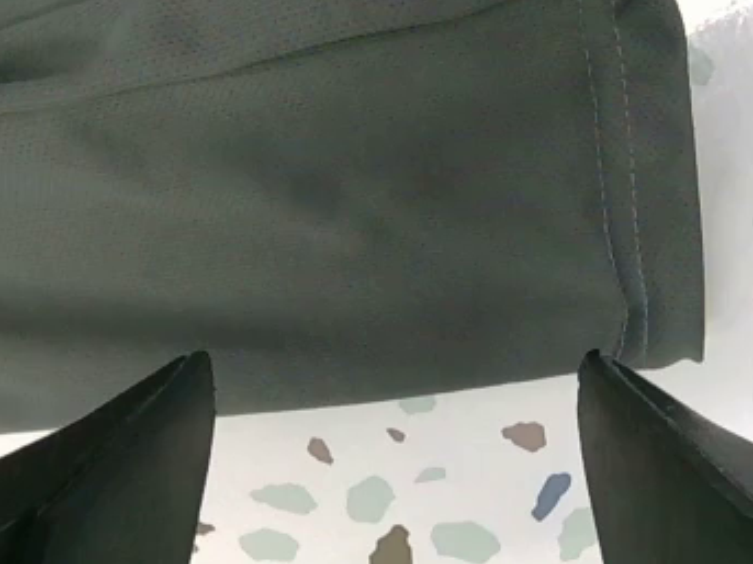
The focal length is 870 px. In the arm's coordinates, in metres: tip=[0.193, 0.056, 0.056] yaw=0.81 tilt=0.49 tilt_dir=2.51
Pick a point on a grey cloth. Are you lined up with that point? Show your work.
Grey cloth: pixel (108, 53)
Going straight down, the gripper lands at: (411, 273)
Error right in the picture ≈ -0.060 m
Error up in the picture ≈ 0.048 m
Picture right, in the arm's axes = (cos(yaw), sin(yaw)) = (cos(0.81), sin(0.81)) = (0.689, 0.724)
Picture up, in the arm's axes = (-sin(yaw), cos(yaw)) = (-0.724, 0.689)
Move = error right × picture right + error up × picture up = -0.060 × (0.689, 0.724) + 0.048 × (-0.724, 0.689) = (-0.076, -0.010) m
New position = tip + move = (0.193, 0.056) + (-0.076, -0.010) = (0.117, 0.046) m
Distance to move = √((-0.076)² + (-0.010)²) = 0.077 m
Lined up (within 0.02 m)? 0.077 ≥ 0.02, so no
